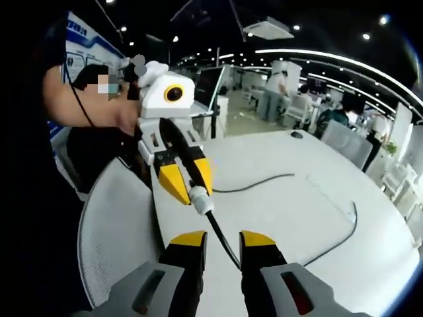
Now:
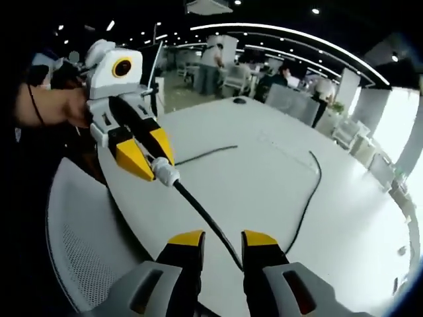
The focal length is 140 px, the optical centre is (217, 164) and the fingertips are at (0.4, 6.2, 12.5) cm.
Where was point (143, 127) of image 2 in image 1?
[189, 155]
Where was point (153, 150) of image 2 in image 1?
[195, 178]
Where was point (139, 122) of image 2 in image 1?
[185, 149]
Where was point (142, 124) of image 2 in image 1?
[188, 151]
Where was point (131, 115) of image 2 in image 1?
[179, 140]
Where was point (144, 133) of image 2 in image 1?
[188, 160]
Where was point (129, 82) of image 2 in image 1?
[180, 107]
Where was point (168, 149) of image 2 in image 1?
[208, 180]
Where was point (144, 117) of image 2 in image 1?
[191, 145]
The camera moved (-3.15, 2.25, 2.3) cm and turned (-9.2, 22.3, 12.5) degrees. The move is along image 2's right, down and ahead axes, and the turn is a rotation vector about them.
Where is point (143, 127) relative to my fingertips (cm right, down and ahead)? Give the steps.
In image 1: (189, 155)
Lens distortion: too large to triangulate
Depth by eye ≈ 13.7 cm
Right of the camera ≈ -8.3 cm
Down from the camera ≈ -4.1 cm
From the fingertips = (right, down, depth) - fingertips = (-8.3, -4.1, 13.7) - (0.4, 6.2, 12.5) = (-8.7, -10.3, 1.2) cm
Between the fingers? no
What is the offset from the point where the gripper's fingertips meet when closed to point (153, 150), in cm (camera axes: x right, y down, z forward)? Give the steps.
In image 1: (195, 178)
Lens distortion: too large to triangulate
Depth by eye ≈ 13.9 cm
Right of the camera ≈ -6.9 cm
Down from the camera ≈ -1.4 cm
From the fingertips = (right, down, depth) - fingertips = (-6.9, -1.4, 13.9) - (0.4, 6.2, 12.5) = (-7.3, -7.6, 1.4) cm
Between the fingers? no
